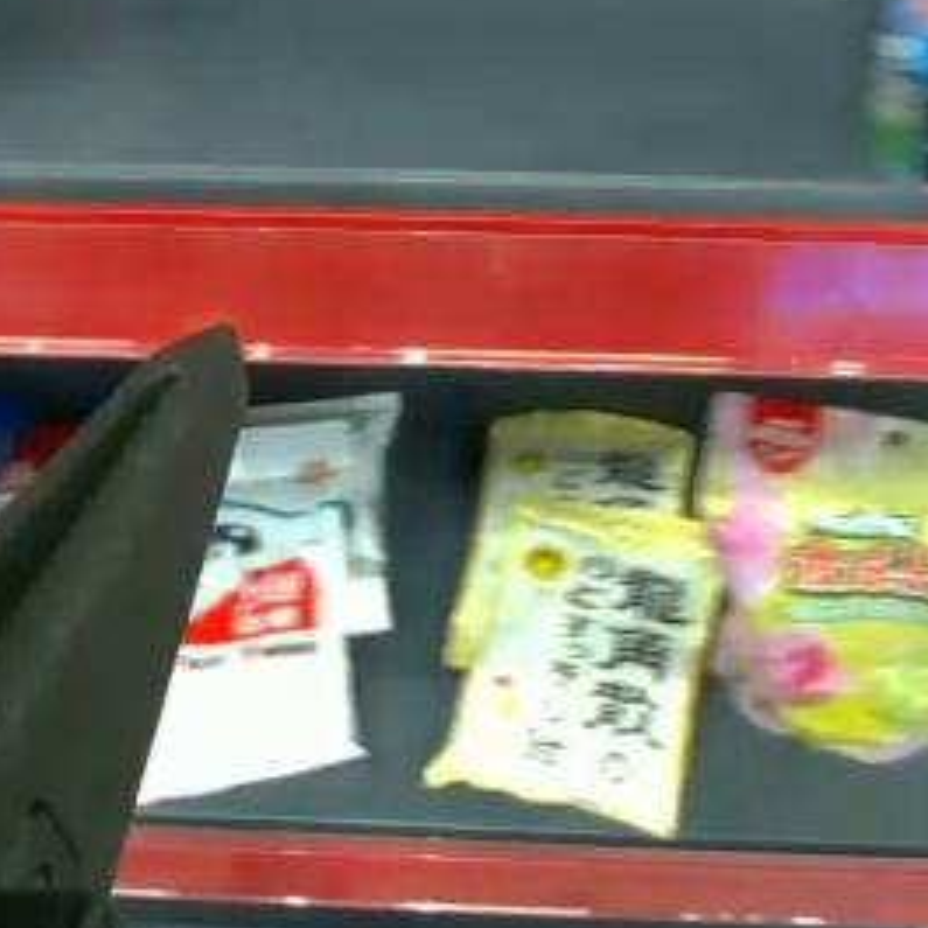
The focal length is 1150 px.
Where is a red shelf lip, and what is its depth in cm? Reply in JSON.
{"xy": [351, 285], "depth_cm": 29.9}
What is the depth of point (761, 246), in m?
0.286
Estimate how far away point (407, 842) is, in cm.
59.7
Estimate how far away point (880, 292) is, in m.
0.289
